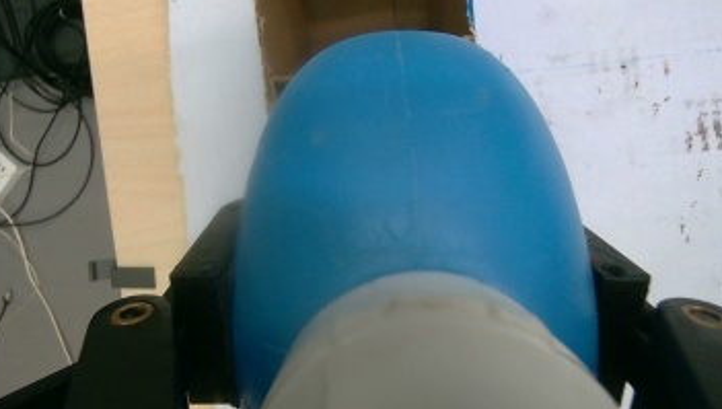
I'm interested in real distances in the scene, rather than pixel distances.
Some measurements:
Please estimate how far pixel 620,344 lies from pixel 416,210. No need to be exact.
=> roughly 0.05 meters
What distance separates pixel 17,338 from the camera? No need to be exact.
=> roughly 1.16 meters
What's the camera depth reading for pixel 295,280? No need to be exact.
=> roughly 0.07 meters
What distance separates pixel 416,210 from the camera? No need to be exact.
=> roughly 0.07 meters
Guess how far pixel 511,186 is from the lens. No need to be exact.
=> roughly 0.07 meters
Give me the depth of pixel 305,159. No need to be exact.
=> roughly 0.08 meters
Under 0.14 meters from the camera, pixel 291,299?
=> yep
